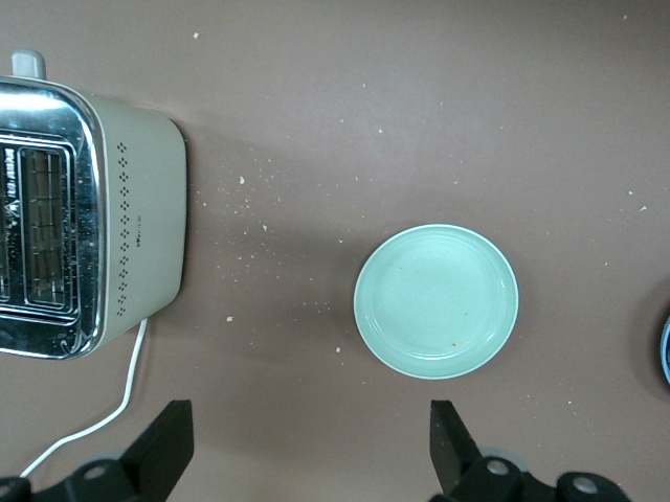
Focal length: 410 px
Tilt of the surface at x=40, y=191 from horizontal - 87°
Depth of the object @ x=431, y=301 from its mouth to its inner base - 1.5 cm
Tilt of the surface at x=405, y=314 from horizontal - 2°
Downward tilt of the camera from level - 78°
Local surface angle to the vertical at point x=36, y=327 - 87°
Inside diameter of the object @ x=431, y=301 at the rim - 18.9 cm
